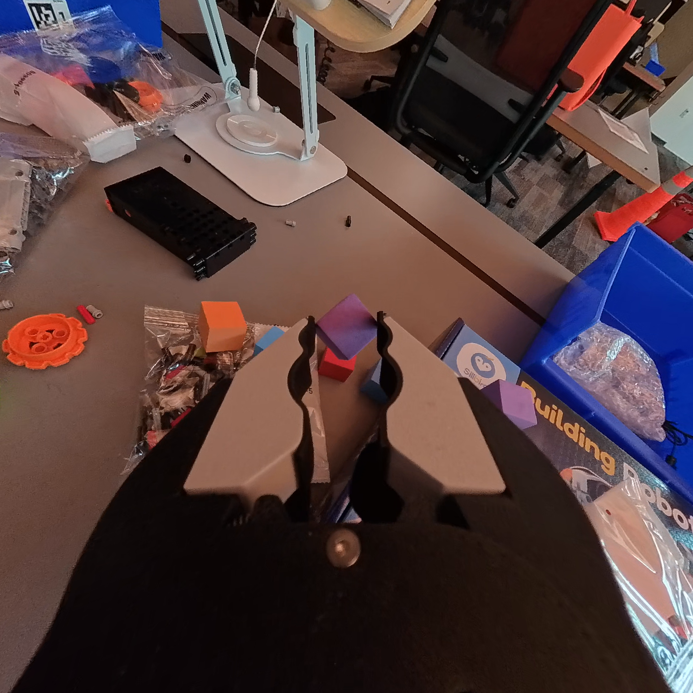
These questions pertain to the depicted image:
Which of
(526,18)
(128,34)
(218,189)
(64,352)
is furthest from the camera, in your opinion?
(526,18)

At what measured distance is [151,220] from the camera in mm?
241

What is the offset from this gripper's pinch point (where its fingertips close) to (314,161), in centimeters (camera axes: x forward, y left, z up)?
(24.0, 4.4, 23.5)

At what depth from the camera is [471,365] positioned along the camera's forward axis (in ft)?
0.75

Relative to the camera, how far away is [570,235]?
2281mm

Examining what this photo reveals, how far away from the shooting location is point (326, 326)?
0.474 feet

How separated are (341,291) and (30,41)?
41.1cm

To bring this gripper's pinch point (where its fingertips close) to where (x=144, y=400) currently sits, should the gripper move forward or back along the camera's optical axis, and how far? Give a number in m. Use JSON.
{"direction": "forward", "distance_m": 0.039}

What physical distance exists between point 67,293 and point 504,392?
0.32 meters

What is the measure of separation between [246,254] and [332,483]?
0.22 m

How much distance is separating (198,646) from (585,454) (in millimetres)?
270

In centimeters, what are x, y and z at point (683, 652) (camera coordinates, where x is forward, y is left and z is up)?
(13.4, -15.5, -14.1)

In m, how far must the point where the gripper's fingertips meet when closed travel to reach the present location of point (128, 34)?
0.47

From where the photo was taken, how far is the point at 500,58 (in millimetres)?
970

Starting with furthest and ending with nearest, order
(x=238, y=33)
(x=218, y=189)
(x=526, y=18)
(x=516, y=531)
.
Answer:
1. (x=526, y=18)
2. (x=238, y=33)
3. (x=218, y=189)
4. (x=516, y=531)

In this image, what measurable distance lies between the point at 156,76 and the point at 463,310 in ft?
1.42

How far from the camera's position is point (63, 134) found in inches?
10.52

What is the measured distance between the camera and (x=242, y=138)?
0.35 m

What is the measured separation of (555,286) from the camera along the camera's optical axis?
0.44m

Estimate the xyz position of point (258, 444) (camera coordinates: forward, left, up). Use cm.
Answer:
(7.1, 2.2, -2.4)

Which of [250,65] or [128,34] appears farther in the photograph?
[250,65]

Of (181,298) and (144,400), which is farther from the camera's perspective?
(181,298)

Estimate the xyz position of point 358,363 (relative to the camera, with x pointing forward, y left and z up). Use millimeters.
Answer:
(266, -11, -15)

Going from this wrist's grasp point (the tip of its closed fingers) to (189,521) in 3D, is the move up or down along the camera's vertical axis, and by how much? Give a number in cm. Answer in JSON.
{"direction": "down", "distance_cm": 4.9}

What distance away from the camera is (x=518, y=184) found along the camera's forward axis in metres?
2.48

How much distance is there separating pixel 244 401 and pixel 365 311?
84 mm

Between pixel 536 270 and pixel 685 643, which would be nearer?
pixel 685 643
